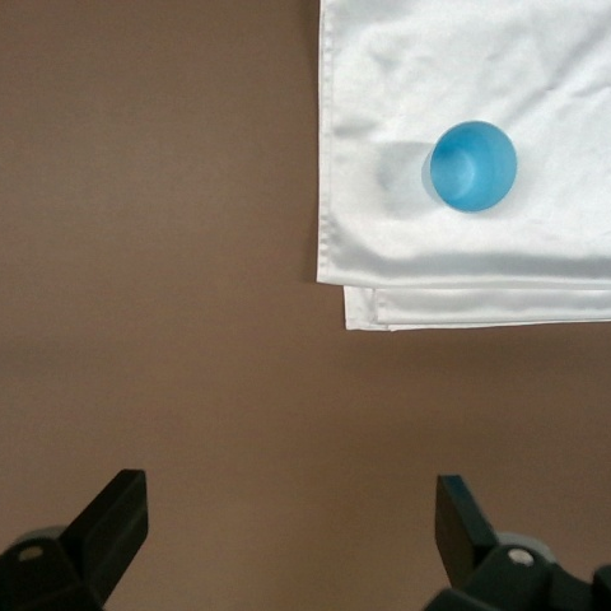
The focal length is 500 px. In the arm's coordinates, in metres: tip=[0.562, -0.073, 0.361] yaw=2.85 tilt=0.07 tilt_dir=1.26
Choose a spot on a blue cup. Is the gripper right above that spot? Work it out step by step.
Blue cup: pixel (479, 177)
Going straight down, the gripper lands at: (314, 315)
Gap right in the image ~ 0.151 m
Gap up in the image ~ 0.133 m
Image right, in the arm's axes = (cos(yaw), sin(yaw)) = (cos(2.85), sin(2.85)) = (-0.958, 0.287)
Image up, in the arm's axes = (-sin(yaw), cos(yaw)) = (-0.287, -0.958)
Move = gap right * image right + gap up * image up = 0.151 * (-0.958, 0.287) + 0.133 * (-0.287, -0.958) = (-0.183, -0.084) m
Target = tip + move = (0.562, -0.073) + (-0.183, -0.084) = (0.379, -0.157) m
Distance to move = sqrt((-0.183)**2 + (-0.084)**2) = 0.201 m
Lined up (within 0.02 m)? 0.201 >= 0.02, so no
